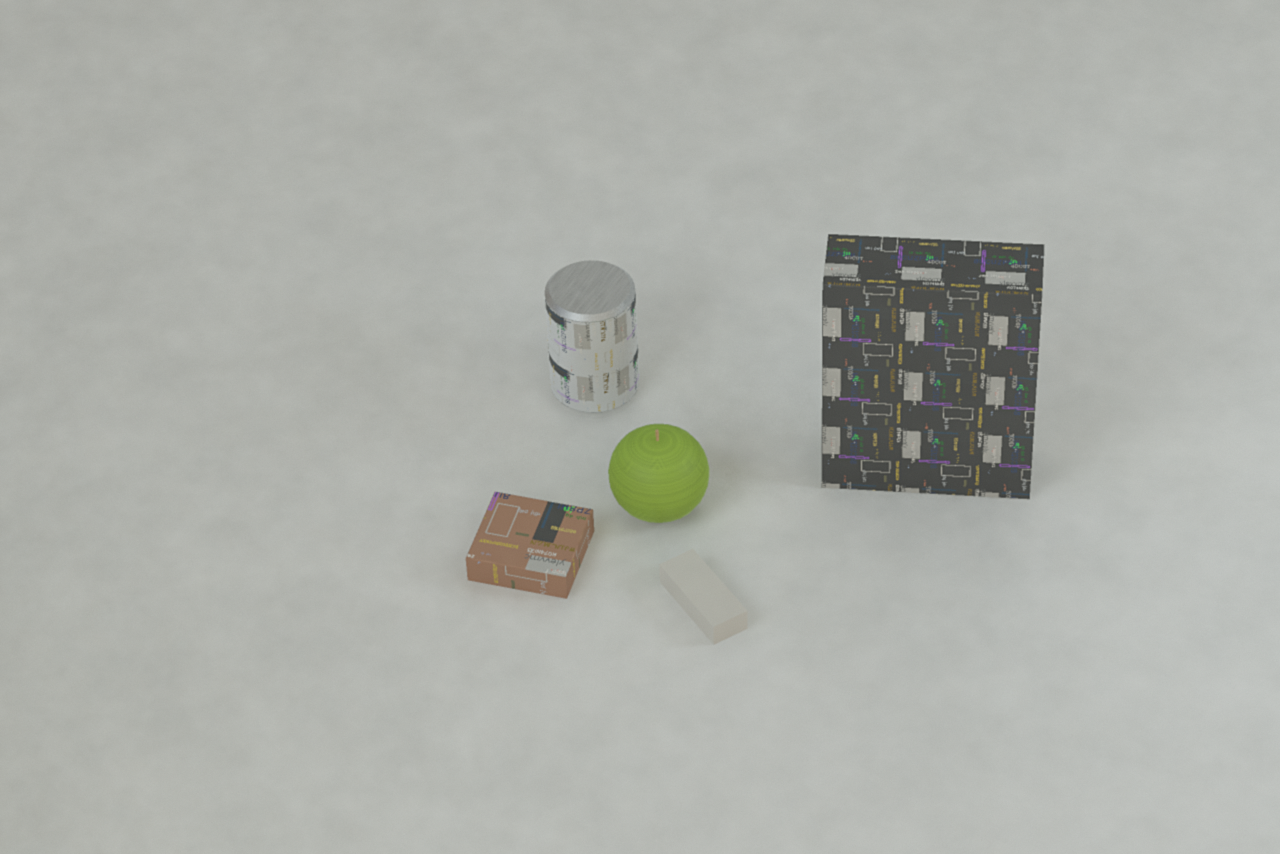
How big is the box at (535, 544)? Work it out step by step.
True span ≈ 8.8 cm
Edge pixels: (476, 534), (584, 554)
Span in pixels = √((584 − 476)² + (554 − 534)²) = 110 px
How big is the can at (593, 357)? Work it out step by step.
True span ≈ 12.6 cm
Edge pixels: (588, 260), (596, 412)
Span in pixels = √((596 − 588)² + (412 − 260)²) = 152 px
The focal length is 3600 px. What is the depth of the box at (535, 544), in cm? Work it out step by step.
Distance from the camera = focal length × true span ÷ span in pixels = 3600 × 8.8 ÷ 110 = 288.0 cm
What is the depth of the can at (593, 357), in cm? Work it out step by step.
Distance from the camera = focal length × true span ÷ span in pixels = 3600 × 12.6 ÷ 152 = 298.4 cm
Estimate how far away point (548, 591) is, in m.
2.822
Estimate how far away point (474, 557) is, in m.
2.821
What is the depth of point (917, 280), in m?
2.746
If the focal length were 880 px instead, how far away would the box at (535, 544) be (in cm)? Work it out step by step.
Distance from the camera = focal length × true span ÷ span in pixels = 880 × 8.8 ÷ 110 = 70.4 cm
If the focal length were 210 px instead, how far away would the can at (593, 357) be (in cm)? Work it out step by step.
Distance from the camera = focal length × true span ÷ span in pixels = 210 × 12.6 ÷ 152 = 17.4 cm
